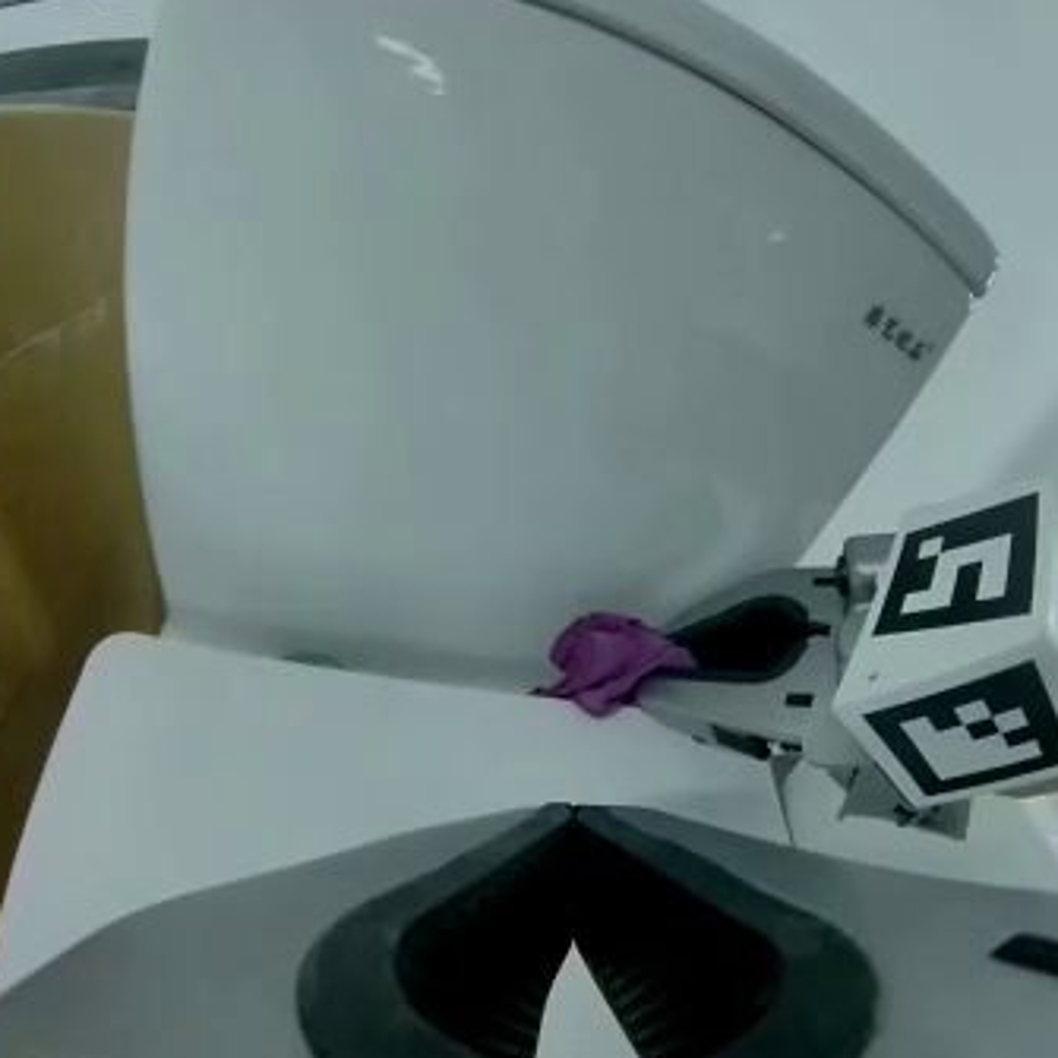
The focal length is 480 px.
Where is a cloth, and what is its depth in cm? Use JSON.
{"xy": [614, 658], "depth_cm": 23.6}
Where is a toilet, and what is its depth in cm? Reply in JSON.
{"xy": [503, 301], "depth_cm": 15.3}
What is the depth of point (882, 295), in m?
0.164
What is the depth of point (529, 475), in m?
0.201
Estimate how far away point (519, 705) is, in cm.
23.1
